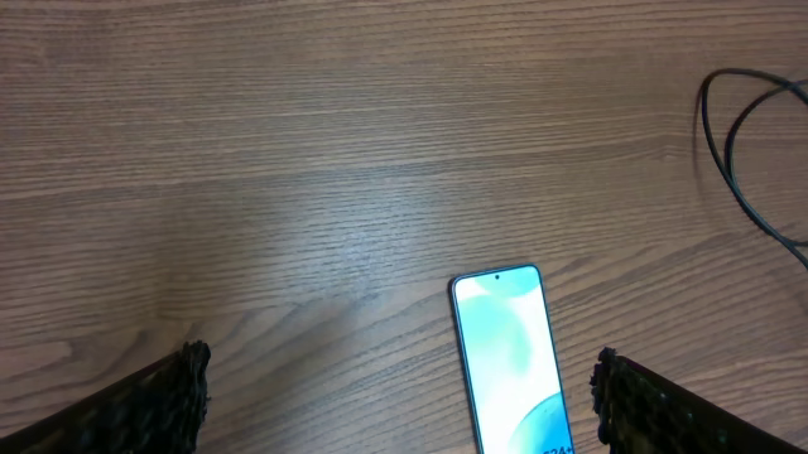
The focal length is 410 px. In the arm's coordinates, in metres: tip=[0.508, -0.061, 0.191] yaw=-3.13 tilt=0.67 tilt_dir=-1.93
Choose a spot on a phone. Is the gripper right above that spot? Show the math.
Phone: at (518, 404)
Where the gripper would land: (322, 320)
Offset right in the picture: about 0.146 m
Offset up in the picture: about -0.062 m
Picture right, in the arm's axes = (cos(yaw), sin(yaw)) = (cos(-3.13), sin(-3.13)) = (-1.000, -0.012)
Picture up, in the arm's axes = (-sin(yaw), cos(yaw)) = (0.012, -1.000)
Move = offset right * picture right + offset up * picture up = 0.146 * (-1.000, -0.012) + (-0.062) * (0.012, -1.000) = (-0.147, 0.060) m
Goal = tip + move = (0.508, -0.061) + (-0.147, 0.060) = (0.361, -0.001) m
Distance to move = sqrt((-0.147)^2 + 0.060^2) = 0.159 m
Lined up (within 0.02 m)? 0.159 >= 0.02, so no
